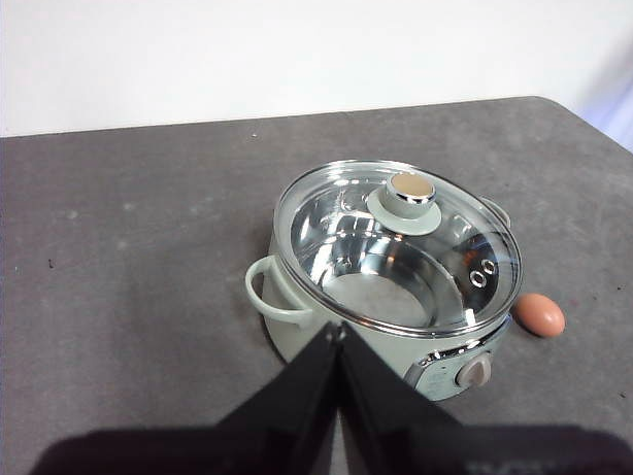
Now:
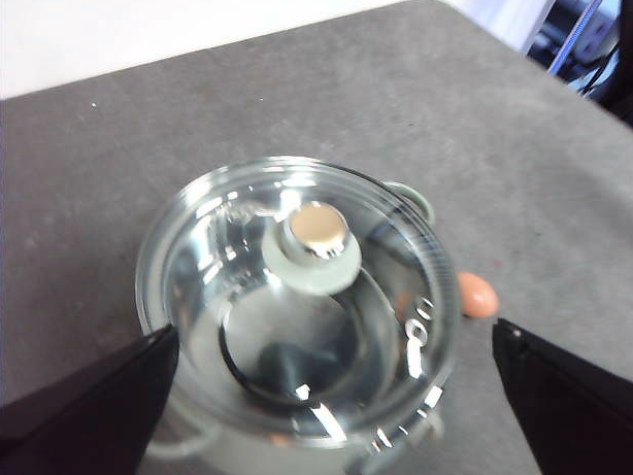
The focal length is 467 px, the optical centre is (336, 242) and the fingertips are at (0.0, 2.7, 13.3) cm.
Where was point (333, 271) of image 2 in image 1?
[417, 222]
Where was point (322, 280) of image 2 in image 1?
[407, 225]
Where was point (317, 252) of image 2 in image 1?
[407, 198]
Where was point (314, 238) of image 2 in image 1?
[407, 192]
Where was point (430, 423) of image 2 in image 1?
[481, 361]
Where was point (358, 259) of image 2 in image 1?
[437, 221]
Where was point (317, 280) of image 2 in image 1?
[404, 224]
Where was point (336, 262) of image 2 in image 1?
[420, 215]
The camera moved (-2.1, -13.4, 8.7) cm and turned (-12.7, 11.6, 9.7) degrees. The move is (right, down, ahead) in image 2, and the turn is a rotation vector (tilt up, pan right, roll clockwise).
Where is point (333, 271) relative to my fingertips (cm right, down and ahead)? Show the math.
In image 1: (417, 222)
Lens distortion: small
Corrected for the turn = (417, 222) rotated by (12.7, -11.6, -9.7) degrees = (309, 111)
Shift in y = 111 − 271 = -160 px
Pixels from centre = 111 − 242 = -131 px
Depth = (focal length × move down − pixels from centre × move ahead) / shift = (467 × (-13.4) − (-131) × 8.7) / (-160) = (-6257.8 − (-1139.7)) / (-160) = -5118.1 / (-160) = 32.0 cm
Right of the camera = (x − centre x) × depth / focal length = (333 − 336) × 32.0 / 467 = -0.2 cm
Down from the camera = (y − centre y) × depth / focal length = (271 − 242) × 32.0 / 467 = 2.0 cm
From the fingertips = (right, down, depth) − fingertips = (-0.2, 2.0, 32.0) − (0.0, 2.7, 13.3) = (-0.2, -0.7, 18.7) cm
Would closing now pinch that exact spot? no
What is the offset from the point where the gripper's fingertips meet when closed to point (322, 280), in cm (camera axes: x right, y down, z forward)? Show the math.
In image 1: (407, 225)
Lens distortion: small
Corrected for the turn = (407, 225) rotated by (12.7, -11.6, -9.7) degrees = (300, 115)
Shift in y = 115 − 280 = -165 px
Pixels from centre = 115 − 242 = -127 px
Depth = (focal length × move down − pixels from centre × move ahead) / shift = (467 × (-13.4) − (-127) × 8.7) / (-165) = (-6257.8 − (-1104.9)) / (-165) = -5152.9 / (-165) = 31.2 cm
Right of the camera = (x − centre x) × depth / focal length = (322 − 336) × 31.2 / 467 = -0.9 cm
Down from the camera = (y − centre y) × depth / focal length = (280 − 242) × 31.2 / 467 = 2.5 cm
From the fingertips = (right, down, depth) − fingertips = (-0.9, 2.5, 31.2) − (0.0, 2.7, 13.3) = (-0.9, -0.2, 17.9) cm
Would closing now pinch that exact spot? no
